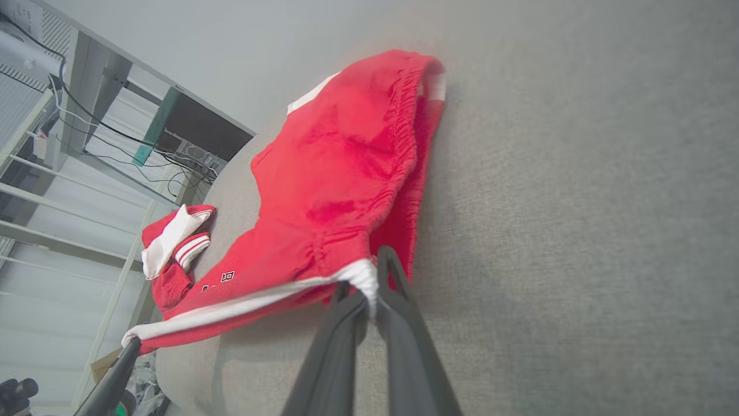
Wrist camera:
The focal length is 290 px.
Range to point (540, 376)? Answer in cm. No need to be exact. 12
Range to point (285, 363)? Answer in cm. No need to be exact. 24
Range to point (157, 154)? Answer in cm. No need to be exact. 138
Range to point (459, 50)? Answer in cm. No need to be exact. 23
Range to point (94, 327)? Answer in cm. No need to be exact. 166
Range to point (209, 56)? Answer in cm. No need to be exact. 74
